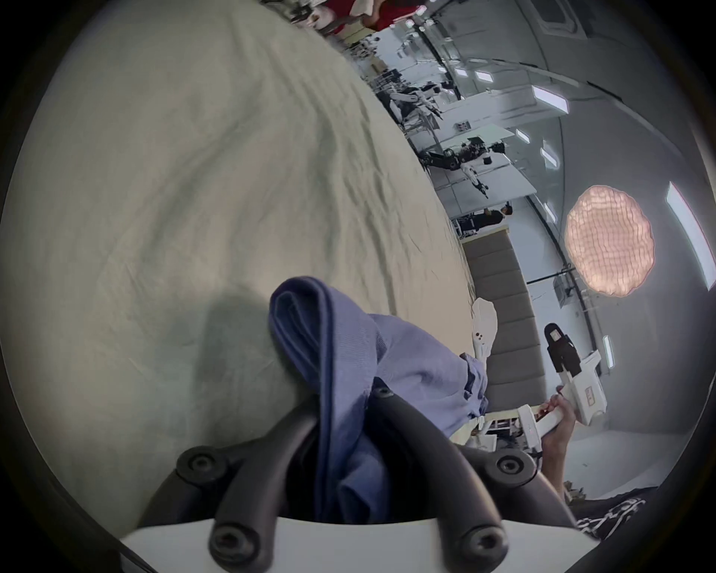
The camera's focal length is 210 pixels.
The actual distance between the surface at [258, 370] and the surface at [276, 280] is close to 0.05 m.
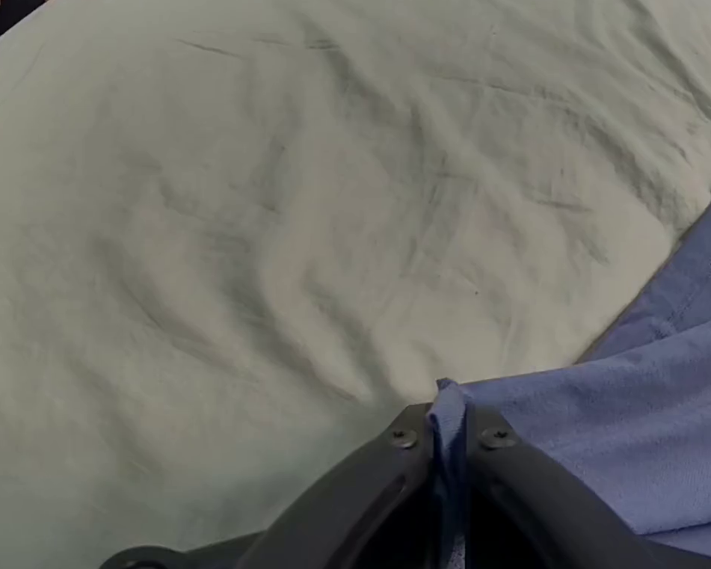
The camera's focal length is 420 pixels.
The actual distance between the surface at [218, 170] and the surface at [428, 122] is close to 0.12 m.
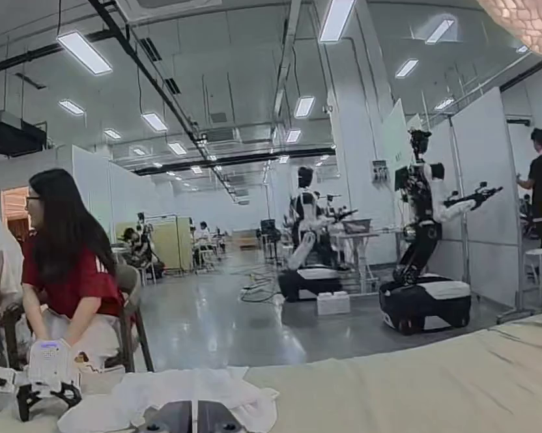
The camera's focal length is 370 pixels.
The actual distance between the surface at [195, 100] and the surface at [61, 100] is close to 3.09 m.
